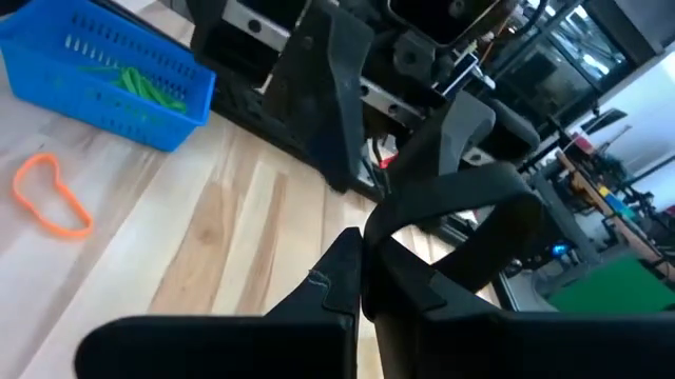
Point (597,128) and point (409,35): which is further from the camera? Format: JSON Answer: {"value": "point (597,128)"}
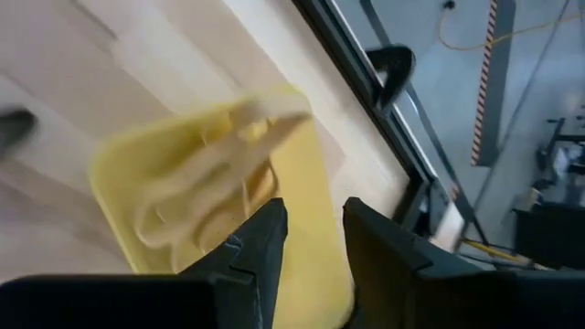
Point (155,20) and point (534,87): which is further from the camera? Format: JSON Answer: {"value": "point (534,87)"}
